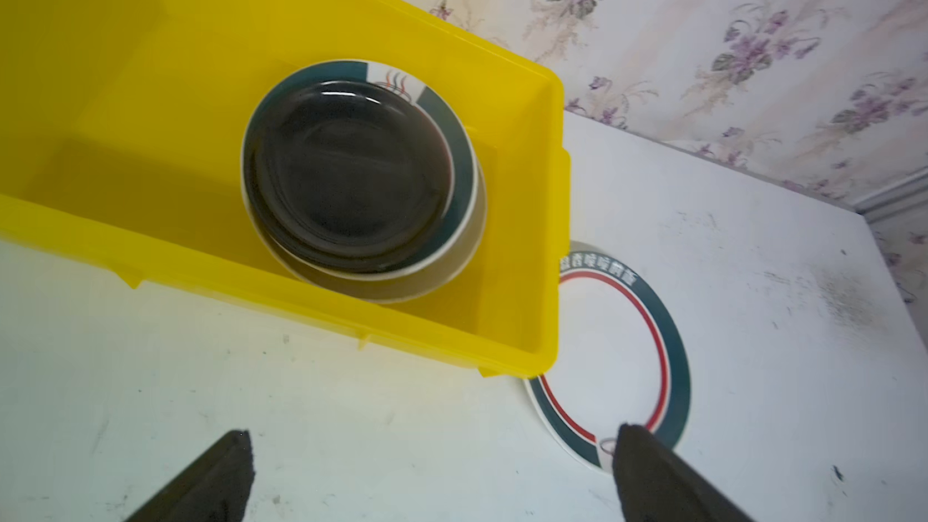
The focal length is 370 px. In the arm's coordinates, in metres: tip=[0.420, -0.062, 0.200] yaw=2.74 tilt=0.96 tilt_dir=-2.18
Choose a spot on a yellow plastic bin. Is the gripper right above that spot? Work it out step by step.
Yellow plastic bin: pixel (105, 44)
Going straight down, the gripper lands at: (354, 444)
Offset right in the image ≈ -0.212 m
Offset up in the image ≈ 0.254 m
Image right, in the arm's axes = (cos(yaw), sin(yaw)) = (cos(2.74), sin(2.74)) = (-0.920, 0.391)
Image up, in the arm's axes = (-sin(yaw), cos(yaw)) = (-0.391, -0.920)
Move = offset right × image right + offset up × image up = -0.212 × (-0.920, 0.391) + 0.254 × (-0.391, -0.920) = (0.096, -0.317) m
New position = tip + move = (0.420, -0.062) + (0.096, -0.317) = (0.516, -0.379) m
Length of the move = √(0.096² + (-0.317)²) = 0.331 m
Lined up (within 0.02 m)? 0.331 ≥ 0.02, so no
